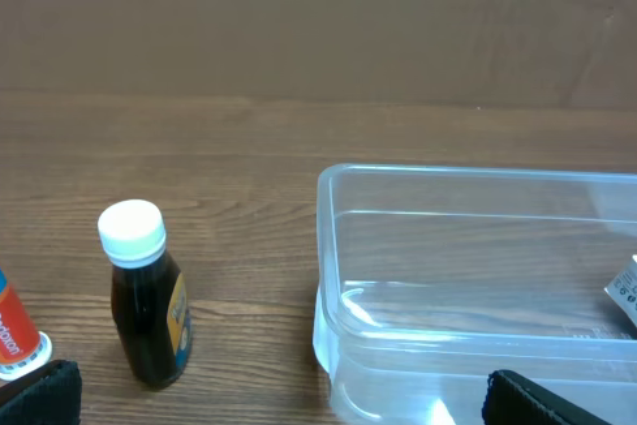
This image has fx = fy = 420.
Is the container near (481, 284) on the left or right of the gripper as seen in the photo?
right
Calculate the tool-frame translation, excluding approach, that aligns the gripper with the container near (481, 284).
15.3 cm to the right, 10.4 cm down
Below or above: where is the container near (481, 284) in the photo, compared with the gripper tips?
above
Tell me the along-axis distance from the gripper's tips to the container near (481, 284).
approx. 20.4 cm
